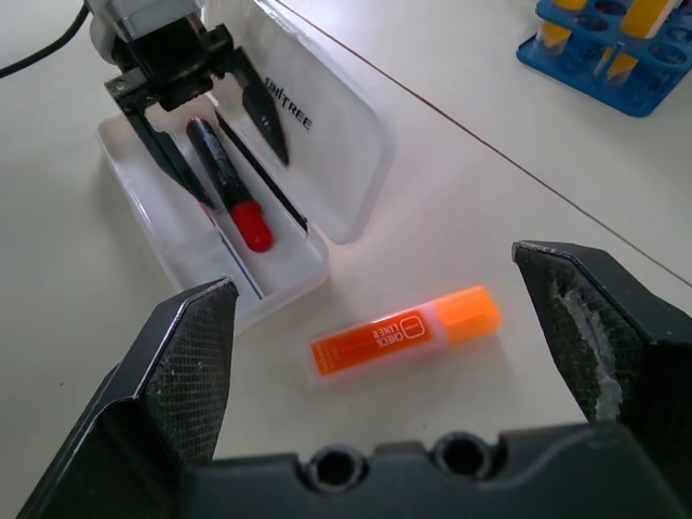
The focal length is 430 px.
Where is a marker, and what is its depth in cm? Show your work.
Pixel: (226, 185)
Opposite edges: (217, 192), (241, 179)
Apparent size = sqrt((241 - 217)^2 + (192 - 179)^2) = 27 px
Real size ≈ 1.7 cm
Depth = focal length * real size / apparent size = 430 * 1.7 / 27 = 27.1 cm
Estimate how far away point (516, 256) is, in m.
0.101
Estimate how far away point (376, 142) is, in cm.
20.5
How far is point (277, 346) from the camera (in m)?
0.233
